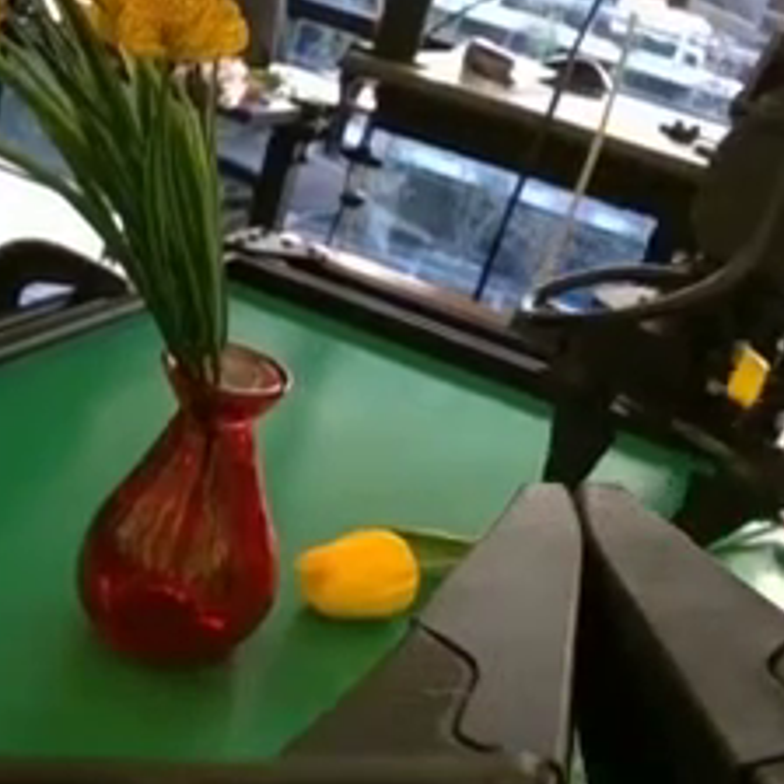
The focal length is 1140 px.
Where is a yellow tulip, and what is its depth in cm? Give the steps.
Position in the image: (358, 572)
Endpoints: (299, 574), (418, 574)
Apparent size = 418 - 299 = 119 px
Real size ≈ 4.6 cm
Distance from the camera = focal length × real size / apparent size = 1140 × 4.6 / 119 = 44.1 cm
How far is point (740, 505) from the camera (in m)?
0.51
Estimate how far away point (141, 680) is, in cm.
37.1
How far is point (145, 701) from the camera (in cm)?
36.3
